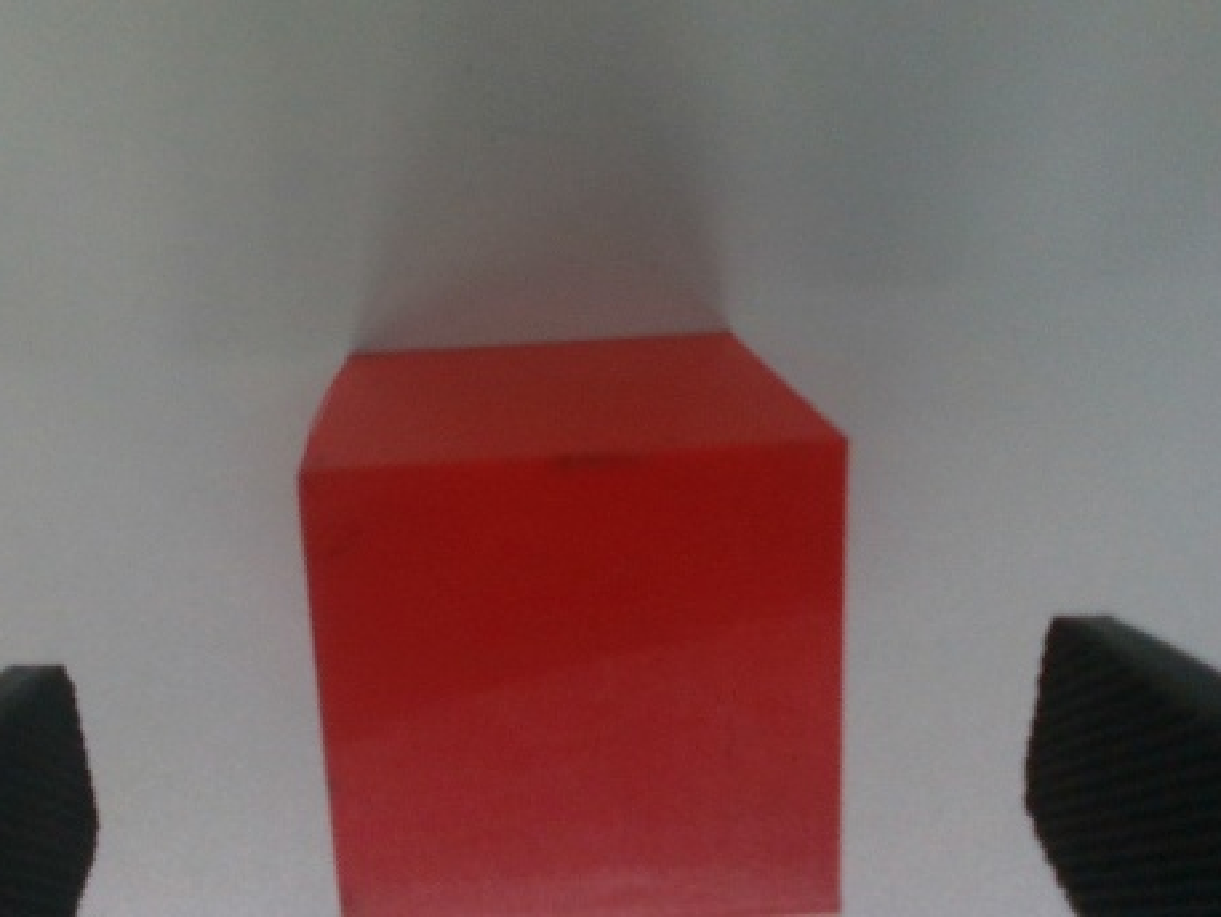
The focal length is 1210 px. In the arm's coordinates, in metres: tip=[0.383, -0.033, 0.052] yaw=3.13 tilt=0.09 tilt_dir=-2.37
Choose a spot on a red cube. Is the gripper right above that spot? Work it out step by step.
Red cube: pixel (577, 494)
Going straight down, the gripper lands at: (543, 752)
Offset right in the image ≈ 0.003 m
Offset up in the image ≈ 0.028 m
Image right, in the arm's axes = (cos(yaw), sin(yaw)) = (cos(3.13), sin(3.13)) = (-1.000, 0.012)
Image up, in the arm's axes = (-sin(yaw), cos(yaw)) = (-0.012, -1.000)
Move = offset right × image right + offset up × image up = 0.003 × (-1.000, 0.012) + 0.028 × (-0.012, -1.000) = (-0.003, -0.028) m
Goal = tip + move = (0.383, -0.033) + (-0.003, -0.028) = (0.380, -0.061) m
Distance to move = √((-0.003)² + (-0.028)²) = 0.028 m
Lined up (within 0.02 m)? 0.028 ≥ 0.02, so no
